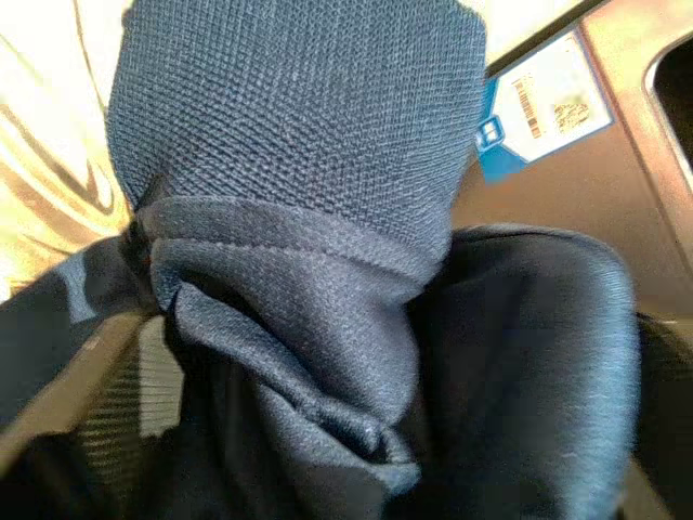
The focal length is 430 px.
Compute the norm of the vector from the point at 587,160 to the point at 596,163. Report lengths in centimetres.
0.4 cm
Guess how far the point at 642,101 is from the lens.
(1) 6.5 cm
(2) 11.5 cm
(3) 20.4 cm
(3)
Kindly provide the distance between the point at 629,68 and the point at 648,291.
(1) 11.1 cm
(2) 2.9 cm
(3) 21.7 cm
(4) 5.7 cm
(1)
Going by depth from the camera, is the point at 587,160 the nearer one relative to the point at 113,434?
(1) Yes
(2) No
(2)
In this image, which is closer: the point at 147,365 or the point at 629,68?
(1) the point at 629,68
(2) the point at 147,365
(2)
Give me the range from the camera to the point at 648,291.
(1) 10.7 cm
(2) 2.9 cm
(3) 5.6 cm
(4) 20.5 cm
(4)
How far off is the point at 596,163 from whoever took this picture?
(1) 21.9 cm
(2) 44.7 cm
(1)
